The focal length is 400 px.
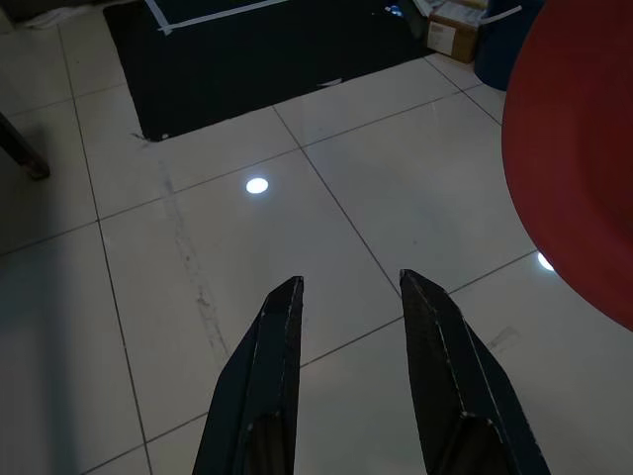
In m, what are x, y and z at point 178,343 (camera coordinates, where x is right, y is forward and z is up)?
(-0.292, 0.839, -0.216)

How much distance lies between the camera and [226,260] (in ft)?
3.088

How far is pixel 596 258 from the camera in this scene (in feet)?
0.828

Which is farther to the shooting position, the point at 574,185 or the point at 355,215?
the point at 355,215

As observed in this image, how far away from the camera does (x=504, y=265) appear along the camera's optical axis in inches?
36.16

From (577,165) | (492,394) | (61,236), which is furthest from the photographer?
(61,236)

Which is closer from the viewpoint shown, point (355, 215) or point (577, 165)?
point (577, 165)

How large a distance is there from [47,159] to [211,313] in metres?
0.708

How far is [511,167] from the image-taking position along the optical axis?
0.282 m

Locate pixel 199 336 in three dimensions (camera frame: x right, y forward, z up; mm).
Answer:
(-251, 845, -203)

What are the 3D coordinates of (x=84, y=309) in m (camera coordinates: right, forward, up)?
(-0.513, 0.886, -0.153)

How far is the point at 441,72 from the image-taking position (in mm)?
1304

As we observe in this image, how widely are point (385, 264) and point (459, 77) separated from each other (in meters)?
0.735

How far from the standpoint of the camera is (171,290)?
0.904 m

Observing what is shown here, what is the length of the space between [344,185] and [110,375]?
677mm

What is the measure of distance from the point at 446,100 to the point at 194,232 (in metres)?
0.830

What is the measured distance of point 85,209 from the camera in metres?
1.036

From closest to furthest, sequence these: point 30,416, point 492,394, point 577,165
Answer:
point 492,394 → point 577,165 → point 30,416

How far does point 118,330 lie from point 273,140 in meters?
0.631

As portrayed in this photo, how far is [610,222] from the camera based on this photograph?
0.247m

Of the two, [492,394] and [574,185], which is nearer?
[492,394]

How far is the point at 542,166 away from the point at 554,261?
64mm

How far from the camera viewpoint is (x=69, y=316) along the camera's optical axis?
2.882ft
